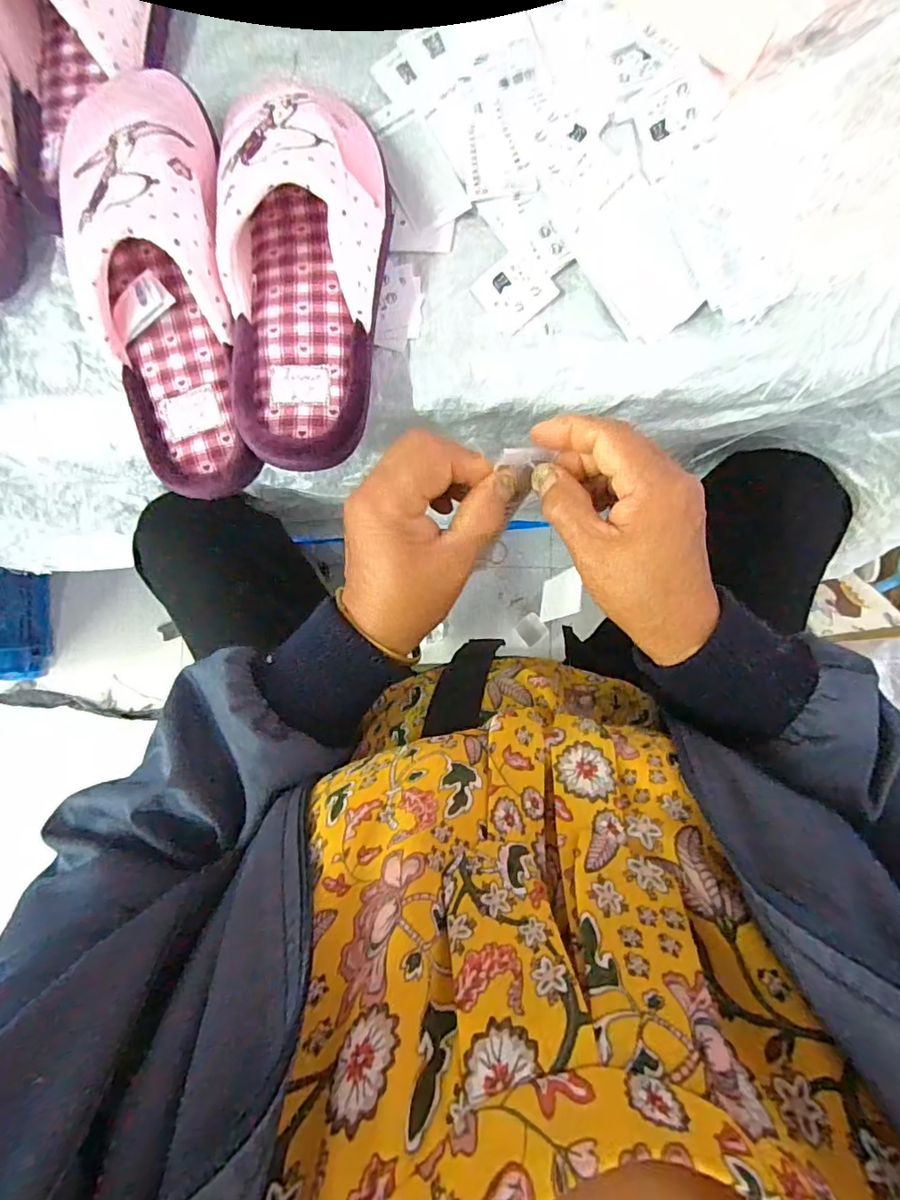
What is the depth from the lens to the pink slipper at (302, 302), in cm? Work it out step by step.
Edges: (307, 87), (293, 471)
Actual size across the line of sight ≈ 21.7 cm
Apparent size = √((307 - 293)² + (471 - 87)²) = 384 px
Focal length ≈ 550 px
Depth = focal length × actual size / apparent size = 550 × 21.7 / 384 = 31.1 cm
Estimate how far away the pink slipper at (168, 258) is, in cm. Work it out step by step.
Edges: (130, 71), (190, 499)
Actual size across the line of sight ≈ 24.9 cm
Apparent size = √((190 - 130)² + (499 - 71)²) = 432 px
Depth = focal length × actual size / apparent size = 550 × 24.9 / 432 = 31.7 cm
